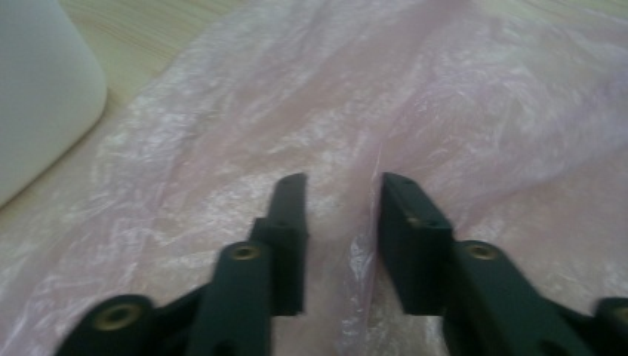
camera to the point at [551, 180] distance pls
11.5 centimeters

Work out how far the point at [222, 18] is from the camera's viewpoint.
18.4 centimeters

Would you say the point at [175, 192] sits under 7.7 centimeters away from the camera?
No

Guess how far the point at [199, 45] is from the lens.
17.5 centimeters

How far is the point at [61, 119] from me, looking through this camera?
13.5 centimeters

